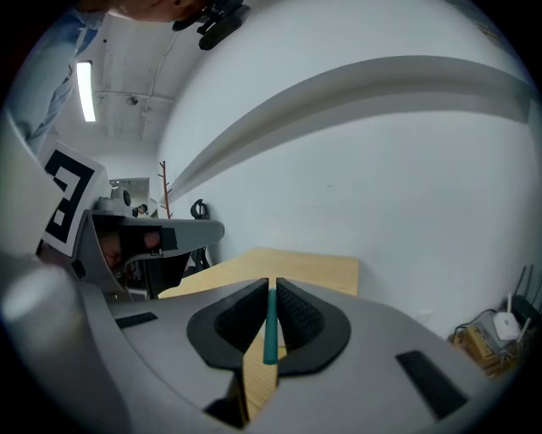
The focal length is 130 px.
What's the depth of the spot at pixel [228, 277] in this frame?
493 millimetres

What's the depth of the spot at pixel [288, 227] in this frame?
698 millimetres

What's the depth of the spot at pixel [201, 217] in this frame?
1046 millimetres

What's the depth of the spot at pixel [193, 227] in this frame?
115 millimetres

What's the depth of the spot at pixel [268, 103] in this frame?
496 millimetres

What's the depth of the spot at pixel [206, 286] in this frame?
431 millimetres

